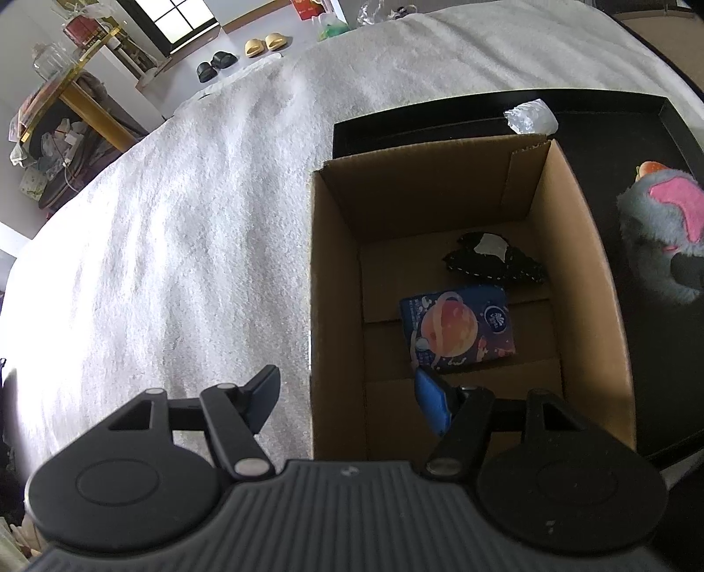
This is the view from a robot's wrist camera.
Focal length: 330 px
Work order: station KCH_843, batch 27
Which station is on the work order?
The station is KCH_843.

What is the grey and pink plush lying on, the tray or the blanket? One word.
Tray

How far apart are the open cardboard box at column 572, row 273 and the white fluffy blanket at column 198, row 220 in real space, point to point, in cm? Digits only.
38.5

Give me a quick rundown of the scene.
An open cardboard box sits on a white fluffy covering, holding a blue pack with a peach-coloured round picture and a black patterned item. A black tray beside it has a grey and pink plush and a crumpled clear plastic piece. Dark gripper parts fill the bottom of the view, and some footwear is on the floor in the background.

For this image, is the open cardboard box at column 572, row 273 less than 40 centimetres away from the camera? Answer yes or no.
Yes

